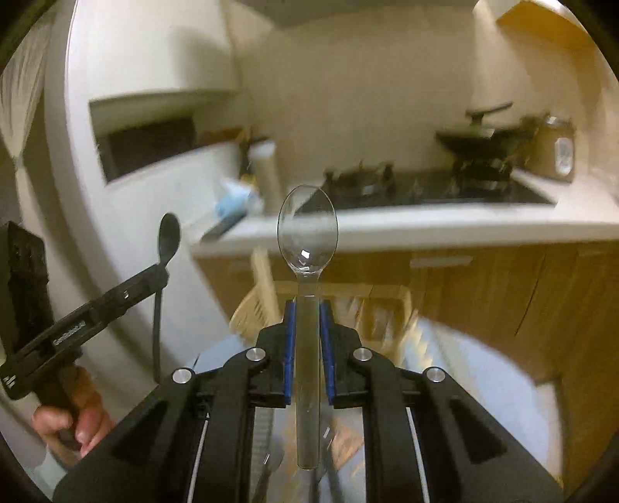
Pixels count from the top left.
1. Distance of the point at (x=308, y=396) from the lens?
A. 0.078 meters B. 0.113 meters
B
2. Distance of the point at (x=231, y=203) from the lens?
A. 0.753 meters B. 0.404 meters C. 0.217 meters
A
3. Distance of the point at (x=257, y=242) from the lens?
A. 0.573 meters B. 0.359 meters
A
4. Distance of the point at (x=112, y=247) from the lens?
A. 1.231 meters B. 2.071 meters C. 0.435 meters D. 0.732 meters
C
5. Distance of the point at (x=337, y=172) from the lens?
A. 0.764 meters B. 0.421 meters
A
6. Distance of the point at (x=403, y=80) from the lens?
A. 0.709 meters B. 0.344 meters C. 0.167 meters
A
